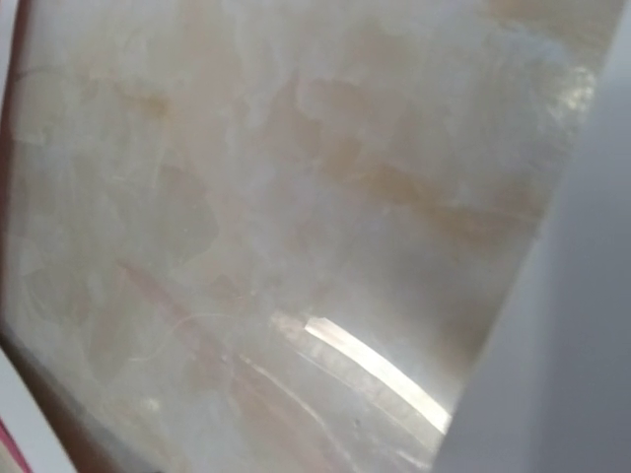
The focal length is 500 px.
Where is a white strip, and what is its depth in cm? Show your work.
Pixel: (322, 329)
Opposite edges: (311, 319), (449, 422)
Apparent span = sqrt((449 - 311)^2 + (422 - 319)^2) = 172 px
True span: about 4.7 cm
Depth = focal length * true span / apparent span = 500 * 4.7 / 172 = 13.7 cm
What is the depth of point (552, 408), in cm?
10.1
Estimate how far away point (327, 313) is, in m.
0.137
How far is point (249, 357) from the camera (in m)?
0.156
